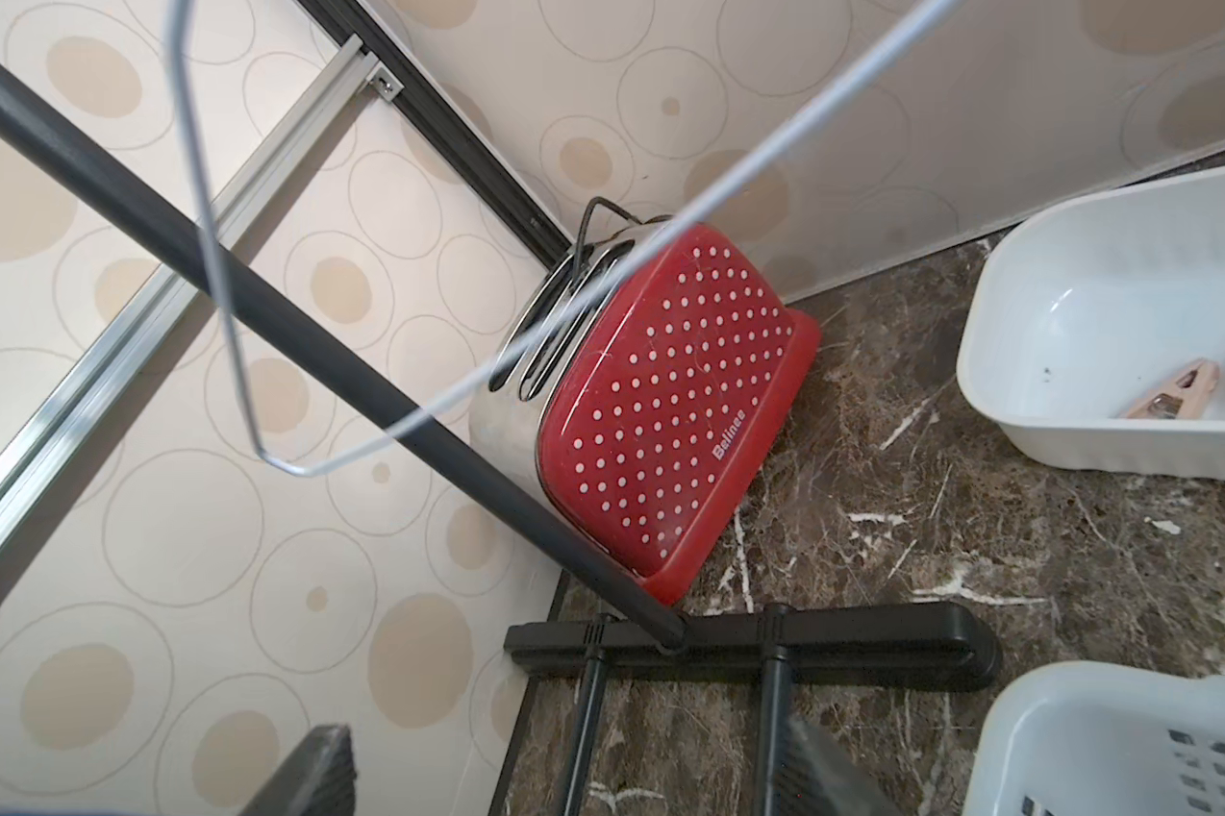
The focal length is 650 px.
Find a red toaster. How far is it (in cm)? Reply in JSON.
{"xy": [634, 416], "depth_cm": 48.0}
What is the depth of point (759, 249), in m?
0.696
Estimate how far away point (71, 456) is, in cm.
40.4
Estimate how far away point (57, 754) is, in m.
0.395
